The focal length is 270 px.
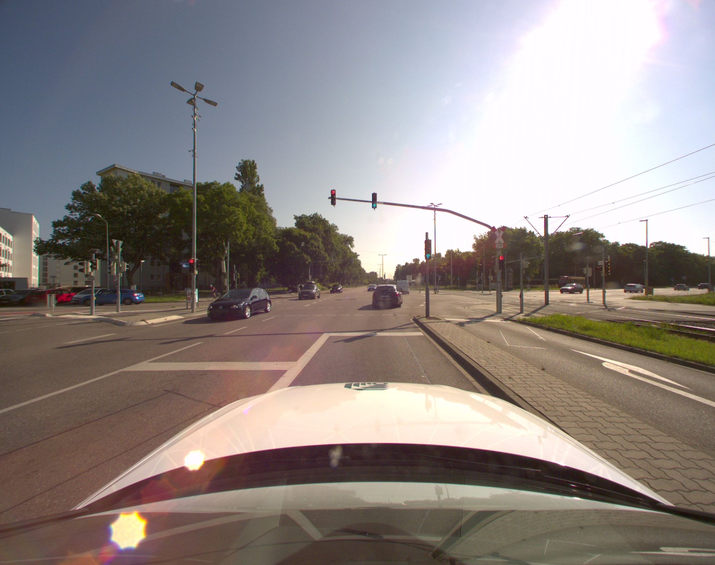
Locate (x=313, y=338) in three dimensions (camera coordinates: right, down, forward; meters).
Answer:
(-1.37, 1.60, 7.46)

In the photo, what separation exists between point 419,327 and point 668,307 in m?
20.7

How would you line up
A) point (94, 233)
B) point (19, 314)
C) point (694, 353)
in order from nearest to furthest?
point (694, 353)
point (19, 314)
point (94, 233)

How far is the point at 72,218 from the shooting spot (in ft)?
121

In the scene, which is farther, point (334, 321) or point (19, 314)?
point (19, 314)

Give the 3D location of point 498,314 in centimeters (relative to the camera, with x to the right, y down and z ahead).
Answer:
(697, 171, 1376)

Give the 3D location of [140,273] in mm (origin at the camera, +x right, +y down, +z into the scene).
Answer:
(-42944, -1386, 51760)

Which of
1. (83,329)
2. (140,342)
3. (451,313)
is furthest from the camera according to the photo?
(451,313)

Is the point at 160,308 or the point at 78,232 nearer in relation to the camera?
the point at 160,308

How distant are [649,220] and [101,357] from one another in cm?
4527

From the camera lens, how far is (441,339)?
6.67 metres

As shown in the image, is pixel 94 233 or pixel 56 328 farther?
pixel 94 233

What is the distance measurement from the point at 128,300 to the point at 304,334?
2447 centimetres

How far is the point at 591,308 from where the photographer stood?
18187 mm

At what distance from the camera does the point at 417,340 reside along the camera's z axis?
7231 millimetres

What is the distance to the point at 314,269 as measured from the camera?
53067 mm

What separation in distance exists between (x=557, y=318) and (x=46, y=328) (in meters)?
20.1

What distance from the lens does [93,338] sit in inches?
319

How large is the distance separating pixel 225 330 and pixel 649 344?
1197 centimetres

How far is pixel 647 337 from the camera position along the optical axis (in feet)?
23.8

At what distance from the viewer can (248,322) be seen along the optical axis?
11.2 metres

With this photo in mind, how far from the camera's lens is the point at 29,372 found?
16.5 ft

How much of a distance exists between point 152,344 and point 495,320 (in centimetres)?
1219
